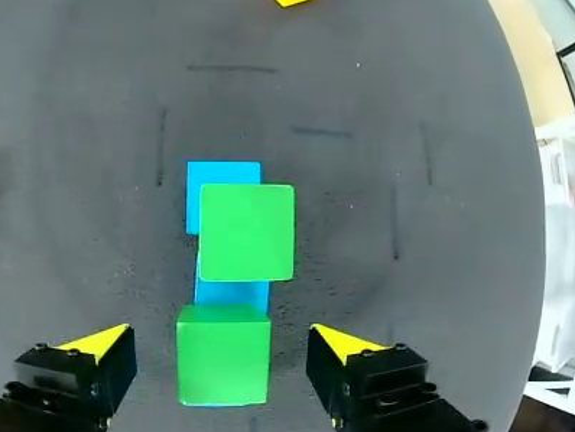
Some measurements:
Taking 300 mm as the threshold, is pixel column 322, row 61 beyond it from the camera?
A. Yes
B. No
B. No
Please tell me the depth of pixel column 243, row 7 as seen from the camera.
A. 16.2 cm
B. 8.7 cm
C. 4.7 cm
A. 16.2 cm
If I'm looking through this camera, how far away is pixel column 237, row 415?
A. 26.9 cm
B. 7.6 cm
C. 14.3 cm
C. 14.3 cm
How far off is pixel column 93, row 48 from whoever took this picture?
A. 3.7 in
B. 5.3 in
B. 5.3 in
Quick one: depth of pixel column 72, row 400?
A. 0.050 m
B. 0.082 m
A. 0.050 m
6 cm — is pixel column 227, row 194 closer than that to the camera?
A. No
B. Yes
A. No
